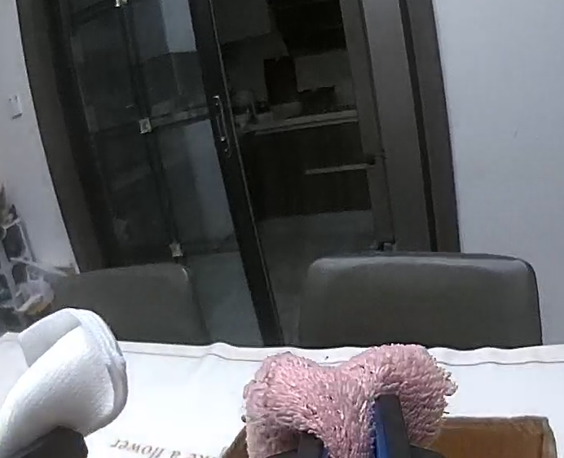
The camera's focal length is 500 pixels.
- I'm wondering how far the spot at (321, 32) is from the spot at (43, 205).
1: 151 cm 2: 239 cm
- 2
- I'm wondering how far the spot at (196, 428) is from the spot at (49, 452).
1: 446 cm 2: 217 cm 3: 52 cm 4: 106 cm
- 3
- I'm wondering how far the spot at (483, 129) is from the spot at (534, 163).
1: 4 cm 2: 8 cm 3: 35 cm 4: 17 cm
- 4
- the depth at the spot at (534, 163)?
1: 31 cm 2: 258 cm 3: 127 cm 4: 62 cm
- 3
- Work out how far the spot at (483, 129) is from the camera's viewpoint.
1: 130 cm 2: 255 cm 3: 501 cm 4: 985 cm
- 1
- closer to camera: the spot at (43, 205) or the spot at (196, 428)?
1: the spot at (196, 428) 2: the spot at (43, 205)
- 1
